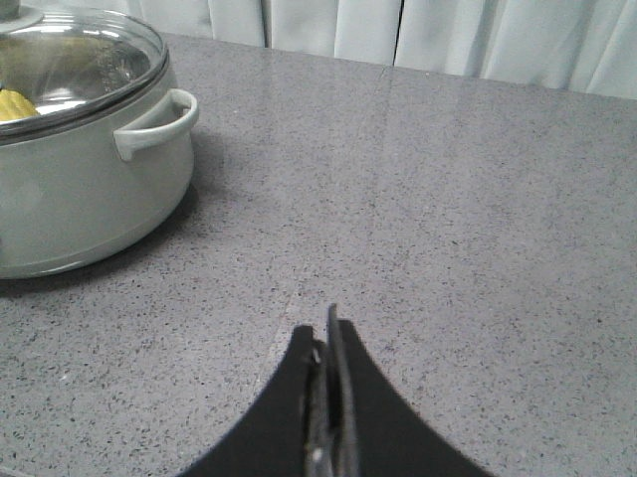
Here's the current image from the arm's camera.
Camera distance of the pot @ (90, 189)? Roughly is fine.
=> roughly 35 centimetres
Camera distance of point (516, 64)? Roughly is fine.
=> roughly 68 centimetres
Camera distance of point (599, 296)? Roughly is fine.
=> roughly 40 centimetres
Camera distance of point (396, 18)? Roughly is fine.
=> roughly 68 centimetres
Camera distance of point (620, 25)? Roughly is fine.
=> roughly 61 centimetres
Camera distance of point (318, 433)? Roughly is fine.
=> roughly 9 centimetres
